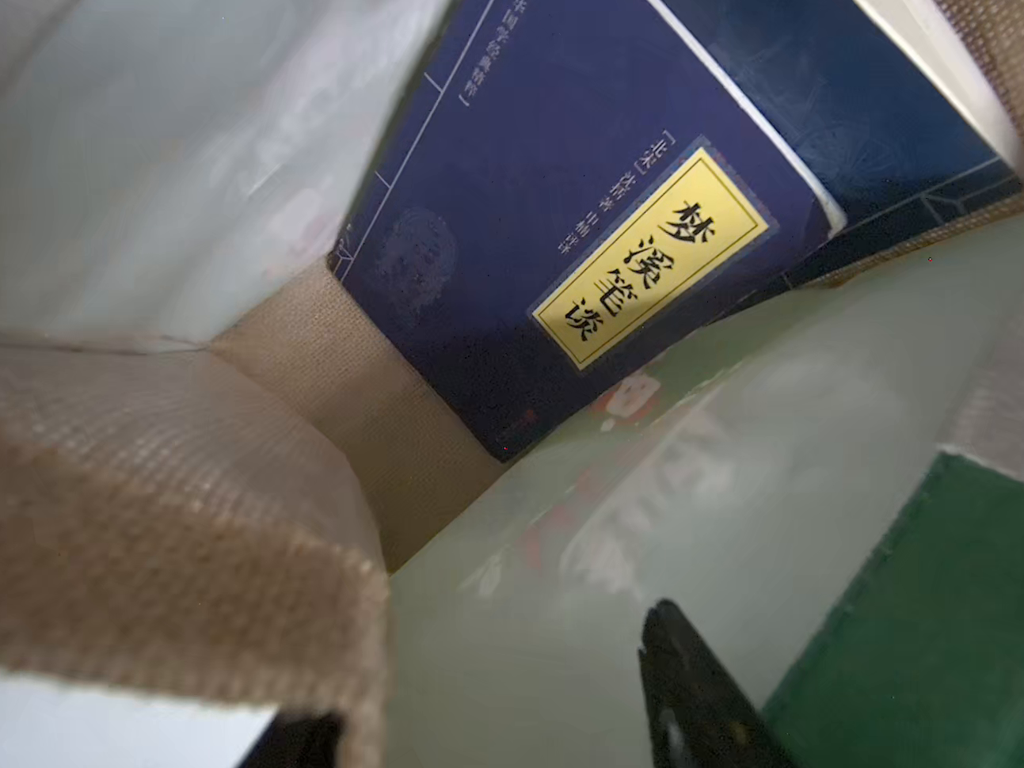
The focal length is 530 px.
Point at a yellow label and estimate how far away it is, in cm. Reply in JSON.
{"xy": [696, 223], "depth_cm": 17.0}
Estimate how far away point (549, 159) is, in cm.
18.3
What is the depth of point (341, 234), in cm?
24.8
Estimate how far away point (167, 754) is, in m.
0.251
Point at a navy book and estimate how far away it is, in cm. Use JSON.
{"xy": [669, 134], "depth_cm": 16.3}
